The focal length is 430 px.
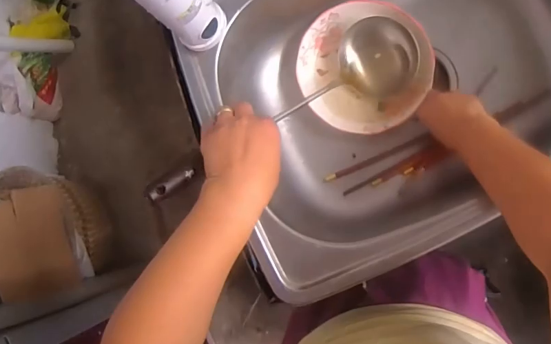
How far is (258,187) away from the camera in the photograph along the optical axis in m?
0.372

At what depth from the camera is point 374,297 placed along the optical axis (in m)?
0.550

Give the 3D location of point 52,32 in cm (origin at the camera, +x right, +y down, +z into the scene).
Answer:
(-88.0, -46.4, 139.8)

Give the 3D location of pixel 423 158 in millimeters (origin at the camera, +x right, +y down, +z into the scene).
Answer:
(208, -18, 575)

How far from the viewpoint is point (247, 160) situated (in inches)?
14.64

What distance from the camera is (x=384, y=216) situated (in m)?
0.526

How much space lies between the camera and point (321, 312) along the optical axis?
0.574 meters

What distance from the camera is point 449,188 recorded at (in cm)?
54.6

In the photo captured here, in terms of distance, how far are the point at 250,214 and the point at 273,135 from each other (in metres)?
0.080

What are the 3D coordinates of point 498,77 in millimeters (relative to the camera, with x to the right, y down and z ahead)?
(325, -135, 552)

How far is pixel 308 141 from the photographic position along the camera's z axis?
59.7 cm

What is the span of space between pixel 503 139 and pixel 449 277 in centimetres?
26.5

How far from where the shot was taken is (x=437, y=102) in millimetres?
472

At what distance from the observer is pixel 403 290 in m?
0.539
